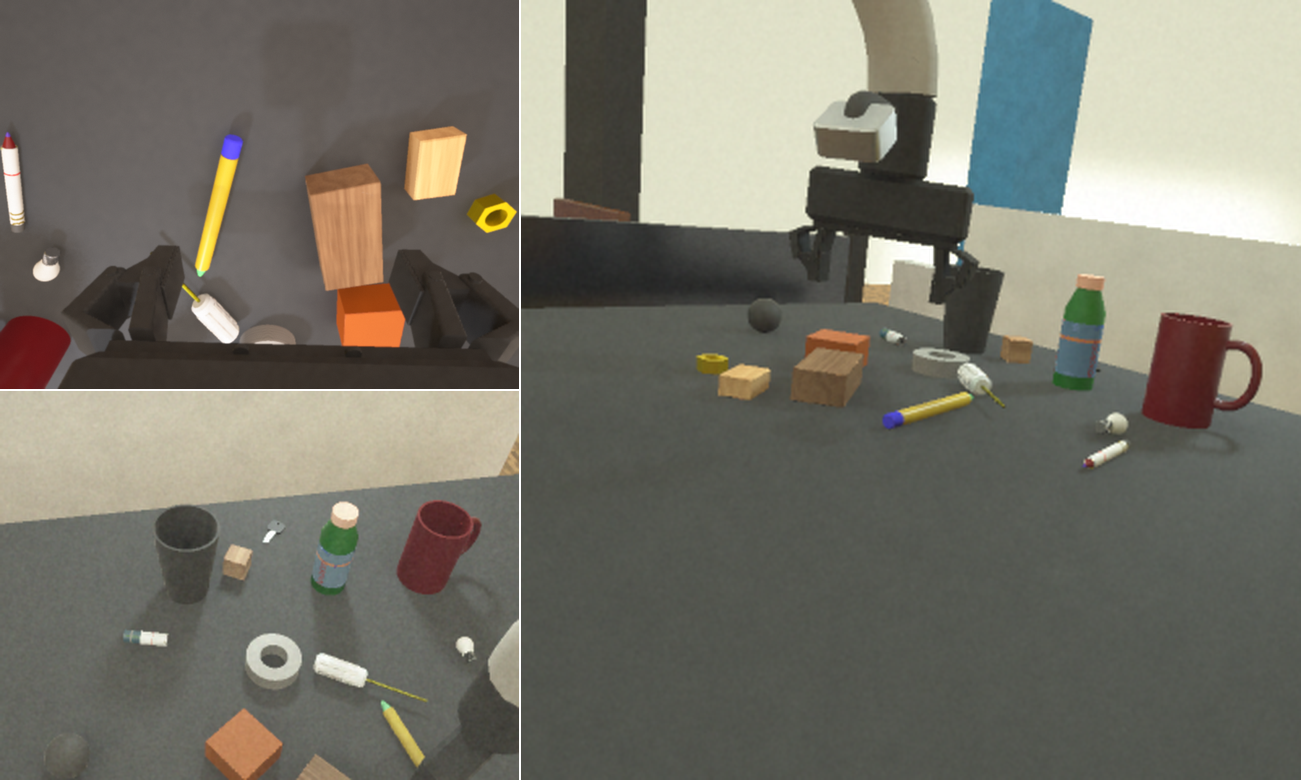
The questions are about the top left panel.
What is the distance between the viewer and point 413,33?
187mm

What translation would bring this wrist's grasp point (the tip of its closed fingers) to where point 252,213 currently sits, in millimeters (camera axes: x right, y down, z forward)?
(-18, -16, 116)

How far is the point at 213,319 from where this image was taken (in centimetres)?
29.3

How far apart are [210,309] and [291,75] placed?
22.0cm

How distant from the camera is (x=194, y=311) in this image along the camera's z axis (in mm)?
291

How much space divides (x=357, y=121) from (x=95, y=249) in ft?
0.815

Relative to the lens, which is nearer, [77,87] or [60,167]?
[77,87]

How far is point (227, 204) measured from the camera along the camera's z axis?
25.1 centimetres

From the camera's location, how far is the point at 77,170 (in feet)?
0.772

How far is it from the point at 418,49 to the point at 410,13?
22 mm

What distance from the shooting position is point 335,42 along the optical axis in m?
0.189

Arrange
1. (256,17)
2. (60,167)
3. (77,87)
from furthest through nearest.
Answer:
(60,167), (77,87), (256,17)

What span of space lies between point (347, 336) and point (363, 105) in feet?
0.692

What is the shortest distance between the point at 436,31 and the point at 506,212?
0.500 ft

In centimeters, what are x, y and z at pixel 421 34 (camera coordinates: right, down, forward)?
(9.9, -9.8, 18.7)

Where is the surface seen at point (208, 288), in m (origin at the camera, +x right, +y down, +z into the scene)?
(-0.050, 0.094, 0.302)

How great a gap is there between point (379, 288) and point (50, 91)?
31.3 cm

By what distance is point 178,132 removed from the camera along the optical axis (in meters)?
0.220

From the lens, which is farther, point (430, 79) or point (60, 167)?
point (60, 167)

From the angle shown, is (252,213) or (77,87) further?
(252,213)

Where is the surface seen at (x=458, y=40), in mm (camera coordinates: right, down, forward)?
(123, -95, 188)

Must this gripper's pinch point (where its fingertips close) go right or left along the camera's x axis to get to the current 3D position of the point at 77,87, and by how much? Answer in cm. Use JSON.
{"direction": "left", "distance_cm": 13.4}

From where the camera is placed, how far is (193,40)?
18.9 centimetres

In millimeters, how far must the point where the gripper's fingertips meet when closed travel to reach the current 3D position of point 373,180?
105

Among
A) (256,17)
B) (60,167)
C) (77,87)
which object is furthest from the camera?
(60,167)

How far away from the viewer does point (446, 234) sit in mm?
267
